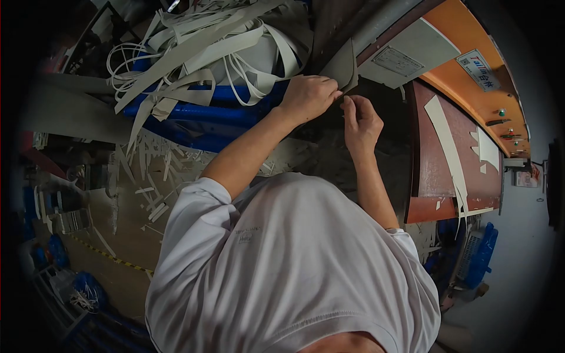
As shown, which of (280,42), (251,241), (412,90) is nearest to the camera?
(251,241)

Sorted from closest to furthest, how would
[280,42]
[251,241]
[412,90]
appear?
[251,241] → [280,42] → [412,90]

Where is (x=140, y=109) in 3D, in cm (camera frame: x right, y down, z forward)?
(-38.3, -19.9, 32.9)

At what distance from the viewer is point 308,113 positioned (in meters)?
0.30

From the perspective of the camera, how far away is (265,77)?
1.263 feet

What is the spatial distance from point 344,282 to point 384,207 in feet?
0.80

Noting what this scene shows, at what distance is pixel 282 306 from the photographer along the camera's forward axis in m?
0.14

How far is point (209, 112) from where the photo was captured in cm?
36.8

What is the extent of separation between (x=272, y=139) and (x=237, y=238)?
0.18 m

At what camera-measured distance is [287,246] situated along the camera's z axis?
0.19 metres

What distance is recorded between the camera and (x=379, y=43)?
250 millimetres

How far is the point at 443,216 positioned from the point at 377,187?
19.36 inches

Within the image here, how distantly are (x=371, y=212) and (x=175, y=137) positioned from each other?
3.052ft

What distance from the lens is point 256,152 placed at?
30.3cm

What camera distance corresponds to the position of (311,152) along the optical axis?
138.6 cm

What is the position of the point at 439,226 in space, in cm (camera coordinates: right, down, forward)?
(189.1, 51.3, 158.4)

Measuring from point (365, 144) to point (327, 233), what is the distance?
18.2 centimetres

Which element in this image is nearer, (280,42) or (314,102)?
(314,102)

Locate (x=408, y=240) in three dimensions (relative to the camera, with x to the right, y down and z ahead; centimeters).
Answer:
(25.6, 11.6, 30.2)

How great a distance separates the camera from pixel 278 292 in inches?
5.79

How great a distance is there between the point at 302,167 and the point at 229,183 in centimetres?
116.1

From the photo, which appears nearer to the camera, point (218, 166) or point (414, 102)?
point (218, 166)

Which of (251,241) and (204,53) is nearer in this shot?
(251,241)
